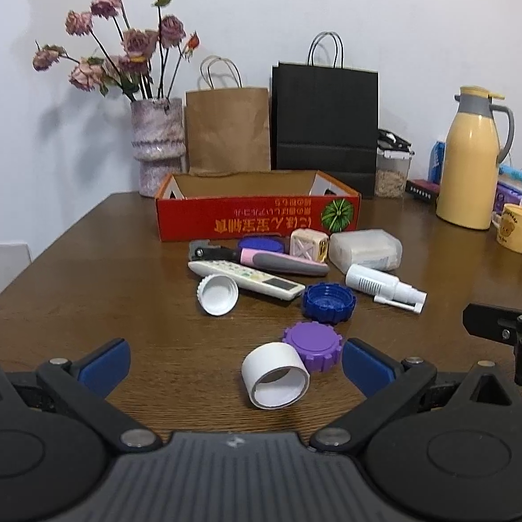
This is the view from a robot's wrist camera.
Q1. Is it correct to say that the white tape roll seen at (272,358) sits nearer to the camera than the white remote?
A1. yes

Q2. Advising a photographer using on-camera flash on two matching objects: which risks being overexposed, the white remote or the white tape roll?
A2. the white tape roll

